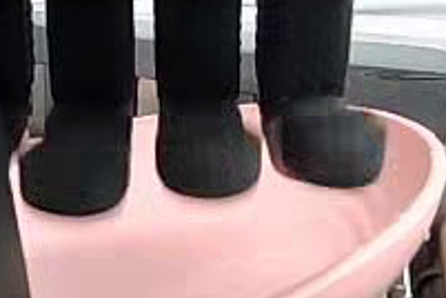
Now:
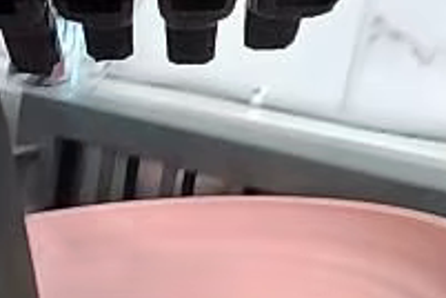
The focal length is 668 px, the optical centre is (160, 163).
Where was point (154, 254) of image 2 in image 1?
hidden
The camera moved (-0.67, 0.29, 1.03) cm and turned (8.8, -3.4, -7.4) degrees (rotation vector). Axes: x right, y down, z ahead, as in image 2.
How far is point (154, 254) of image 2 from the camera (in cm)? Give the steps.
Match in image 1: hidden, so can't triangulate
Estimated depth: about 23.2 cm
